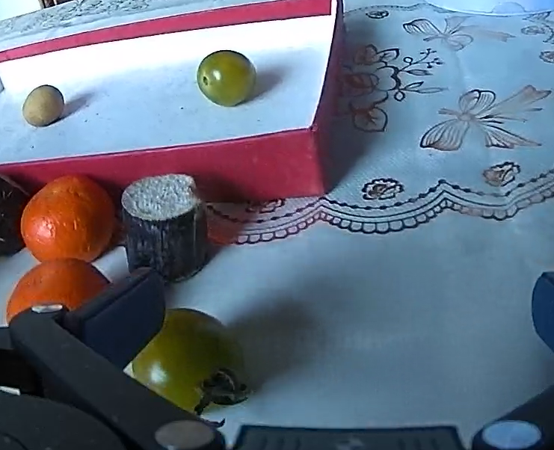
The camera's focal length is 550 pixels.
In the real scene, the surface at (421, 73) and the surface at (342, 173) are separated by 0.105 m, point to point.
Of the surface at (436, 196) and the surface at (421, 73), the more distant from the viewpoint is the surface at (421, 73).
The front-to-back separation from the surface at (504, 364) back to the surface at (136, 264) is 0.061 m.
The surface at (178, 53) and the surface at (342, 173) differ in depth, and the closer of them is the surface at (342, 173).
